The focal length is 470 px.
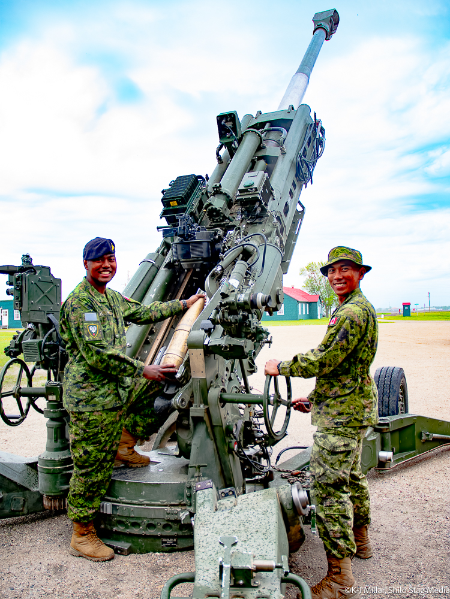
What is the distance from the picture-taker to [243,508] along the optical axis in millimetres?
2057

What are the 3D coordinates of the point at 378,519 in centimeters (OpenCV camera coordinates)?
(120, 173, 367)

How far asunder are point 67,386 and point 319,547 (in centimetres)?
208

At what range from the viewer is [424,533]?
3.40 meters

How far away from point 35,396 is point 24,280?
933mm

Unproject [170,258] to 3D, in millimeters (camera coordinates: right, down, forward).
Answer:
(-543, -406, 4613)

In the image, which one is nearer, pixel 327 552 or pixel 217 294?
pixel 327 552

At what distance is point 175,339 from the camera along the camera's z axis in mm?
3740

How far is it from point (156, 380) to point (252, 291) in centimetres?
101

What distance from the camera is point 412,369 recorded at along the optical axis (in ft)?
36.1

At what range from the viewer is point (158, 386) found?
3641mm

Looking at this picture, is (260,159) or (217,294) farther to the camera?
(260,159)

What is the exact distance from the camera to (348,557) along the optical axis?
2.62m

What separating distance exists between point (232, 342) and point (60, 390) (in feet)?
4.59

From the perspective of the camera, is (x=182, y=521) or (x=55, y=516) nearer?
(x=182, y=521)

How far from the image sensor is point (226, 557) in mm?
1720

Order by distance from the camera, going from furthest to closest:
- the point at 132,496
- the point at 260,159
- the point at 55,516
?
1. the point at 260,159
2. the point at 55,516
3. the point at 132,496

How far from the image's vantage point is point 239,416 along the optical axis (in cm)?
346

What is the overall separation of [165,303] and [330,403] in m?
1.62

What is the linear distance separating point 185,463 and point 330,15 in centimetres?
765

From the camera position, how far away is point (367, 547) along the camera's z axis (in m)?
3.07

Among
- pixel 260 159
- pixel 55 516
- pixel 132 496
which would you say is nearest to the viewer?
pixel 132 496

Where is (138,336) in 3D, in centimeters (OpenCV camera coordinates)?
(-78, 34, 419)
